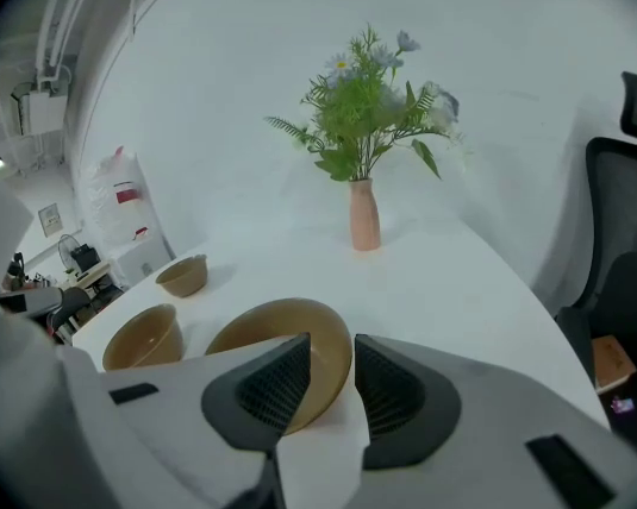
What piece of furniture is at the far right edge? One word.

Chair

What distance is the spot at pixel [394, 264] from the camera at? Give it in centimetres. Answer in a sentence.

Measured from the camera, the spot at pixel [394, 264] is 27.6 centimeters away.

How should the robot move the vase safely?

Grip its body gently and keep it upright so that the top-heavy flowers don't tip it over.

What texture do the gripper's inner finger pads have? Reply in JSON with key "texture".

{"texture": "ridged grid"}

What distance is there between the flower vase seen at [364, 214] and the spot at pixel [449, 328]? Give it in centimetres. Answer in a sentence.

The distance from the flower vase seen at [364, 214] to the spot at pixel [449, 328] is 22.1 centimeters.

Estimate the camera's range to the flower vase seen at [364, 214]. Give it in centimetres. Answer in a sentence.

The distance from the camera to the flower vase seen at [364, 214] is 30.5 centimeters.

depth from camera for the spot at pixel [368, 206]
Give it in centimetres. Answer in a sentence.

The spot at pixel [368, 206] sits 30.0 centimeters from the camera.

